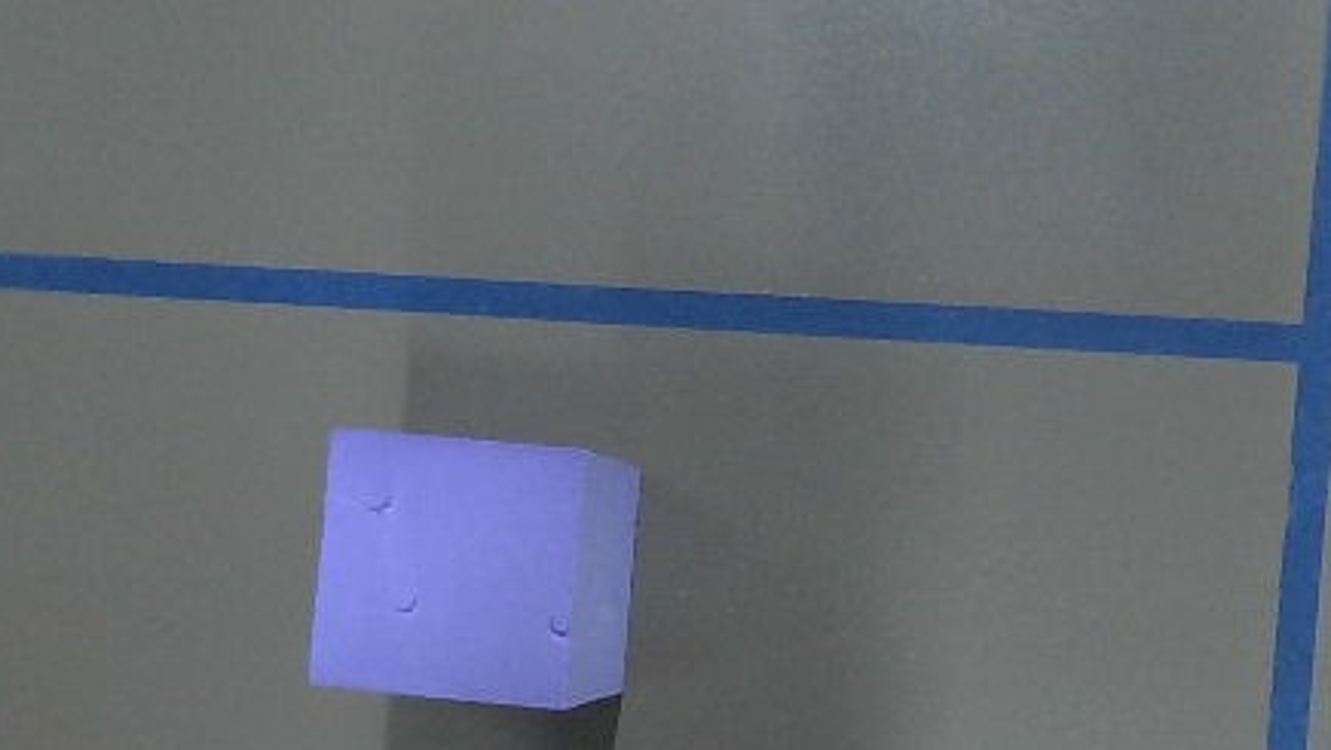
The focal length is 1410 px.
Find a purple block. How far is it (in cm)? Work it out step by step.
Location: (475, 555)
Opposite edges: (464, 700), (487, 441)
Size in the image = √((487 − 464)² + (700 − 441)²) = 260 px
Actual size ≈ 6.0 cm
Distance = focal length × actual size / size in the image = 1410 × 6.0 / 260 = 32.5 cm
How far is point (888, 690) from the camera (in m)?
0.375
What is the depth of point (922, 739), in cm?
37.4
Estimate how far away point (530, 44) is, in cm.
38.5
